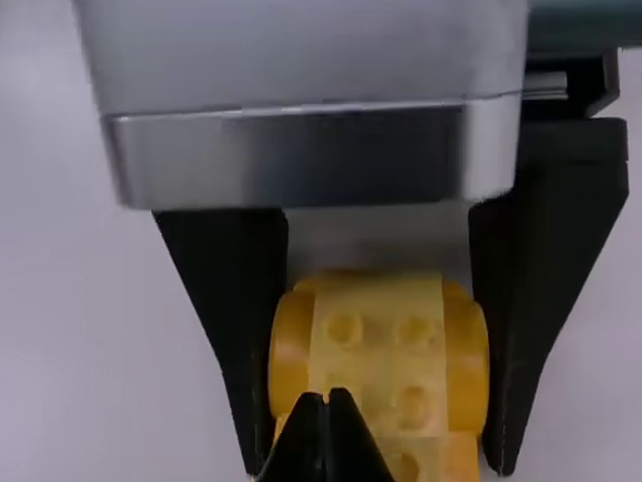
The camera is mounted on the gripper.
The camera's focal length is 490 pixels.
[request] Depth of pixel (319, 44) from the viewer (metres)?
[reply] 0.058 metres.
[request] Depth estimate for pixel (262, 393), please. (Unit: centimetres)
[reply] 12.1 centimetres.
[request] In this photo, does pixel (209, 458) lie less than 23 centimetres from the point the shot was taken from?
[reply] Yes.
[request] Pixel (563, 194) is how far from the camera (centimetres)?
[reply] 9.7 centimetres.
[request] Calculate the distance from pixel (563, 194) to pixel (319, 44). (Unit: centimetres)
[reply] 6.4 centimetres.
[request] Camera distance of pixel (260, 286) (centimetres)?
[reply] 12.3 centimetres.
